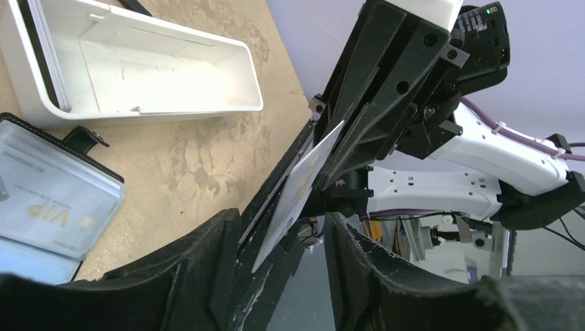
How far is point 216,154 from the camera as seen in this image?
419mm

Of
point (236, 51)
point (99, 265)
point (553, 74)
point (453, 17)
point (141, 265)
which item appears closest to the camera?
point (141, 265)

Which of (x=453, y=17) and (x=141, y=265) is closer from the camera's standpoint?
(x=141, y=265)

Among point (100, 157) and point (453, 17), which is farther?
point (100, 157)

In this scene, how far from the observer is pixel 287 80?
650 mm

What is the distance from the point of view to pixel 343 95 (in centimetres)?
18.1

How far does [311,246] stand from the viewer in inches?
23.32

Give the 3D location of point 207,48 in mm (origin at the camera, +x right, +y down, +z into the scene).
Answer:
(-113, -151, 379)

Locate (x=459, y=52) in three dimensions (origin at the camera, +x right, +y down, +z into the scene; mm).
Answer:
(108, -75, 194)

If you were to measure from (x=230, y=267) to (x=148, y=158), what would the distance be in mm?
249

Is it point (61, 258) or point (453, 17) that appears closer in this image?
point (453, 17)

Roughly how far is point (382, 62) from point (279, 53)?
49.7 cm

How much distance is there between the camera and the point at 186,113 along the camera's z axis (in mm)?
318

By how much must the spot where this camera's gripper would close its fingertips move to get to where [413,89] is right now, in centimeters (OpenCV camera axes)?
(8.2, -7.4, 4.2)

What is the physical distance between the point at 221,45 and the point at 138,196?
0.213m

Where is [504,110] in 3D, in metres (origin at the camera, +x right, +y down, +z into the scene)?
(0.429, -0.115, 0.607)

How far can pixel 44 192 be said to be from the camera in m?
0.219

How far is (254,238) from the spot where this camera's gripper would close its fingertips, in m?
0.324

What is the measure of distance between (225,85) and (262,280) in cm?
29.7

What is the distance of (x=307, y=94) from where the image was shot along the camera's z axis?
2.482ft

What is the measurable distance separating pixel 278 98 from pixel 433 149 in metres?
0.340

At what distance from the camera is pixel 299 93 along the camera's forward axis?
690mm

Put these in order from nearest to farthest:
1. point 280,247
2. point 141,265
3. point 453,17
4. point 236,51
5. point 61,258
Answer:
1. point 141,265
2. point 453,17
3. point 61,258
4. point 236,51
5. point 280,247

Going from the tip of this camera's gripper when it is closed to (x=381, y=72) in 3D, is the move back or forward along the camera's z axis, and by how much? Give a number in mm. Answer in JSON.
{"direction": "forward", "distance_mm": 39}

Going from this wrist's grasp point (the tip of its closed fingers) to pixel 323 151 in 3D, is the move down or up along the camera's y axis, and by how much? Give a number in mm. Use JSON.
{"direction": "up", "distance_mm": 32}

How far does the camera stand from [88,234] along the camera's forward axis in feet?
0.797

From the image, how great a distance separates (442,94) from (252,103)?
0.254m
